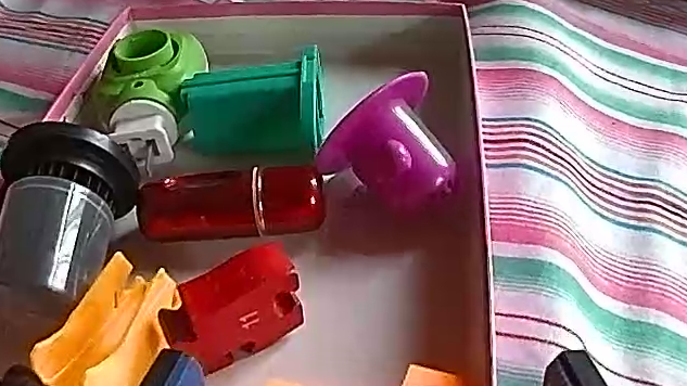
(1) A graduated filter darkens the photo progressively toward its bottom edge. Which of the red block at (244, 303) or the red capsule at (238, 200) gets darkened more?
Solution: the red block
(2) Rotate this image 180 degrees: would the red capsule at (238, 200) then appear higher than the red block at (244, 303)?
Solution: no
